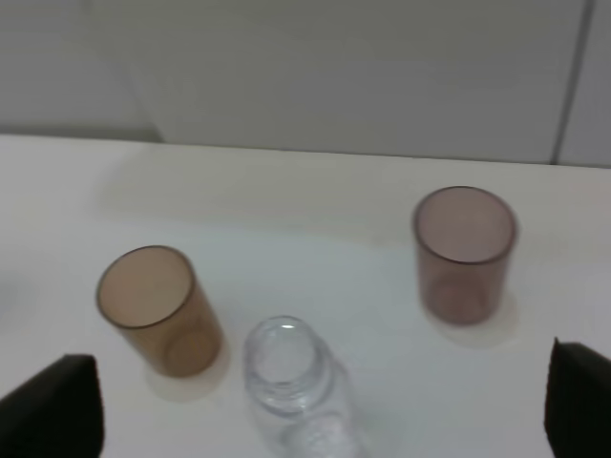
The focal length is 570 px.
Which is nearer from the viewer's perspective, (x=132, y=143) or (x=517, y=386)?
(x=517, y=386)

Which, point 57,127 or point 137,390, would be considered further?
point 57,127

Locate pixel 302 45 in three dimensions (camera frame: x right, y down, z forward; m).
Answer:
(-0.002, -0.167, 0.514)

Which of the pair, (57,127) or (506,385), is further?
(57,127)

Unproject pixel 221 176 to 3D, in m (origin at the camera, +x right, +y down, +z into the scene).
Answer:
(-0.087, -0.059, 0.606)

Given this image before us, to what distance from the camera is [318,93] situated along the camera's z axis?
55.5 centimetres

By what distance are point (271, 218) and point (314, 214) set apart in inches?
1.66

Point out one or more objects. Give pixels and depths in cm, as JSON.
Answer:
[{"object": "bottle", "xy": [291, 391], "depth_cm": 30.3}]

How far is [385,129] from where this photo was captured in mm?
572

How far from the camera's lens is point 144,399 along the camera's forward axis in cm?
45.7

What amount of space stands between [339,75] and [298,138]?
97mm

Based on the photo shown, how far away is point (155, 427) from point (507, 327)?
283 millimetres

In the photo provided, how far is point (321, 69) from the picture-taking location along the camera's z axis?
20.93 inches

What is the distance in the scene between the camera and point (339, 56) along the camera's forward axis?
1.693ft

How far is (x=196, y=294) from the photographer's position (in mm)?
407

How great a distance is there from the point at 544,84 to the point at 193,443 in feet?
1.333

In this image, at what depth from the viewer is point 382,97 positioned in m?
0.542

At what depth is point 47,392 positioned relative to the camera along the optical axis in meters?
0.096
